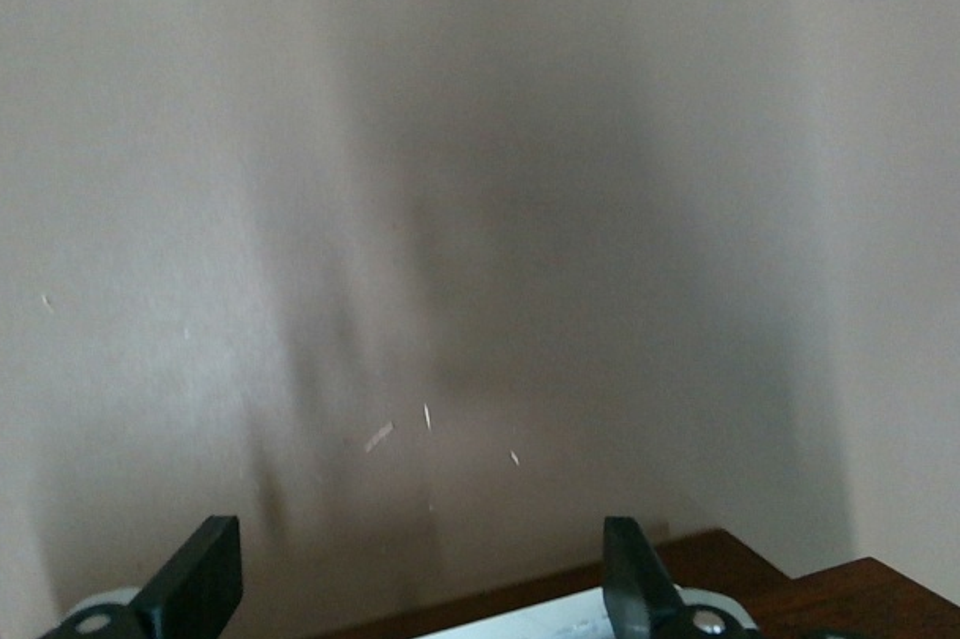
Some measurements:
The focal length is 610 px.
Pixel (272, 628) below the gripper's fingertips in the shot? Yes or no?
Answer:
yes
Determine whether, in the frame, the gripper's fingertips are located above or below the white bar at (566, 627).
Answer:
above
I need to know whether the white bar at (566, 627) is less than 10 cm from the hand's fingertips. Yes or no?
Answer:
yes
